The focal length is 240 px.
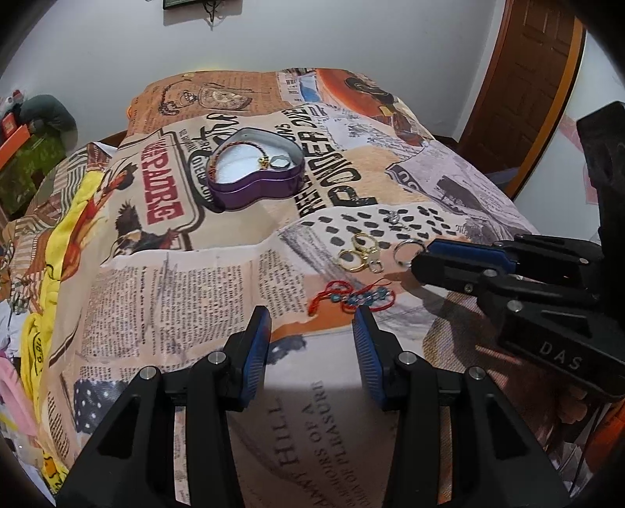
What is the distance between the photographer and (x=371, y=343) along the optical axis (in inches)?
3.41

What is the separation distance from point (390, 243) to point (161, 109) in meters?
0.531

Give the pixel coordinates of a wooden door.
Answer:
(527, 78)

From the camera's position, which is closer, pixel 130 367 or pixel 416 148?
pixel 130 367

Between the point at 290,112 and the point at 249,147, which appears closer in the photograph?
the point at 249,147

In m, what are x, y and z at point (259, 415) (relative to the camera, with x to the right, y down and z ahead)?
(-0.024, 0.073, 0.088)

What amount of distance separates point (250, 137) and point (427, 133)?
1.619 ft

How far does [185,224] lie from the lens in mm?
201

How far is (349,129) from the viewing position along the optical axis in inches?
12.71

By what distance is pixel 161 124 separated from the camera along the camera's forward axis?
35.2cm

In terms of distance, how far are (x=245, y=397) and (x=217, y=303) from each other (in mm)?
97

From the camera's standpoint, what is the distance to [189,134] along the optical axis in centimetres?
32.2

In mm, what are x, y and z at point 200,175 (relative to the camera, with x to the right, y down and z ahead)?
(-130, -89, 247)

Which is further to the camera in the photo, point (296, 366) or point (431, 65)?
point (431, 65)

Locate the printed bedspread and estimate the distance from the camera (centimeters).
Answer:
(176, 281), 15.6 centimeters

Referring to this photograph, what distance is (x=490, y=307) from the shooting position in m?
0.077

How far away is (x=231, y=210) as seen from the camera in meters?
0.224

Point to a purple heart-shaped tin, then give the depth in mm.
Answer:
[256,172], 208 mm

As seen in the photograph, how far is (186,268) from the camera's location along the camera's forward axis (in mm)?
167

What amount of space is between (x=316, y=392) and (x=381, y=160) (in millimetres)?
242
